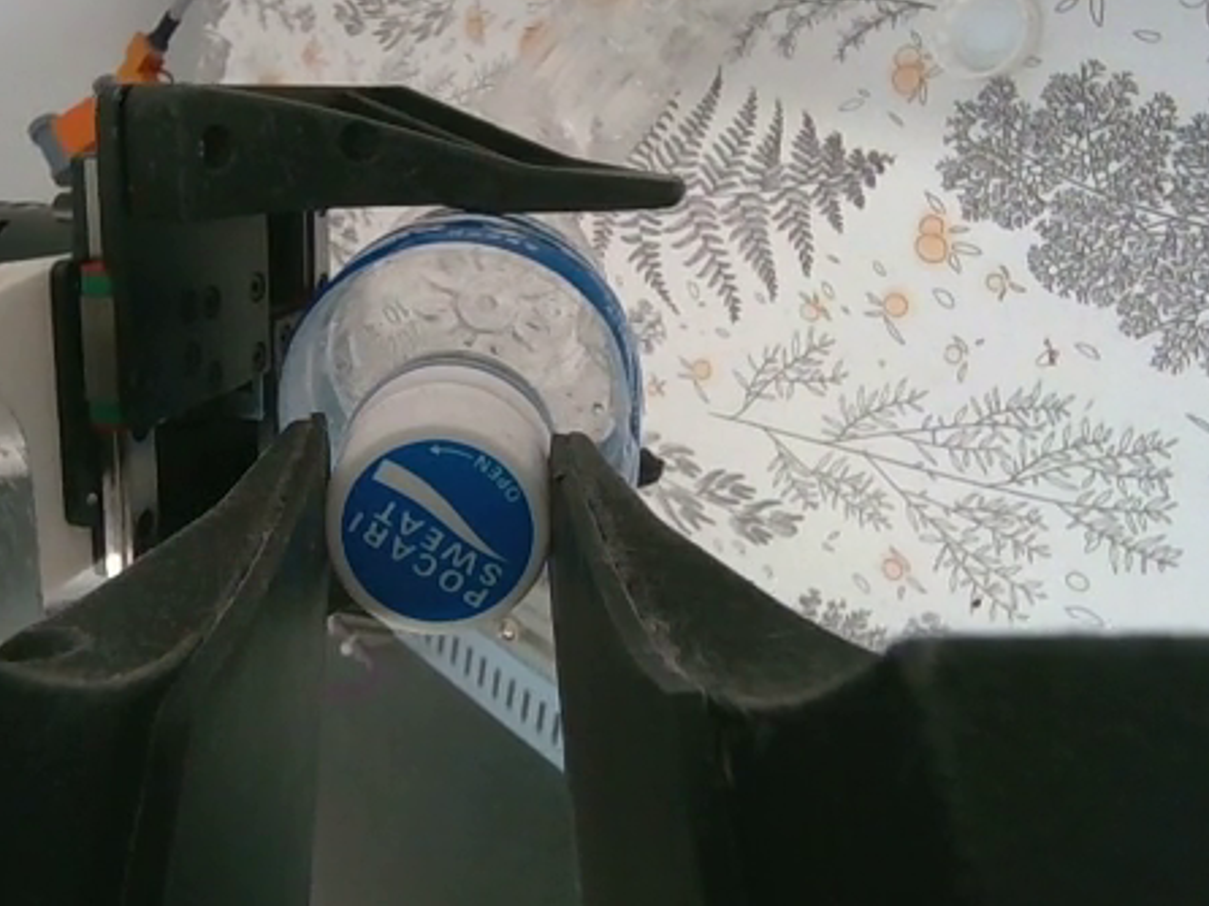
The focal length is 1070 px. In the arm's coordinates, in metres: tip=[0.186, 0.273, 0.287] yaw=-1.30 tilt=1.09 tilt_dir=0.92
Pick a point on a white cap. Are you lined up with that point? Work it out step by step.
White cap: pixel (437, 503)
Going straight down, the gripper lands at: (1131, 328)
Error right in the image ≈ 0.011 m (as if seen from straight overhead; perspective puts the point's pixel left of the landing spot)
Error up in the image ≈ -0.004 m
Image right, in the arm's axes = (cos(yaw), sin(yaw)) = (cos(-1.30), sin(-1.30)) = (0.267, -0.964)
Image up, in the arm's axes = (-sin(yaw), cos(yaw)) = (0.964, 0.267)
Move = error right · image right + error up · image up = 0.011 · (0.267, -0.964) + (-0.004) · (0.964, 0.267) = (-0.001, -0.012) m
Goal = tip + move = (0.186, 0.273) + (-0.001, -0.012) = (0.185, 0.261) m
Distance to move = √((-0.001)² + (-0.012)²) = 0.012 m
Lined up (within 0.02 m)? 0.012 < 0.02, so yes
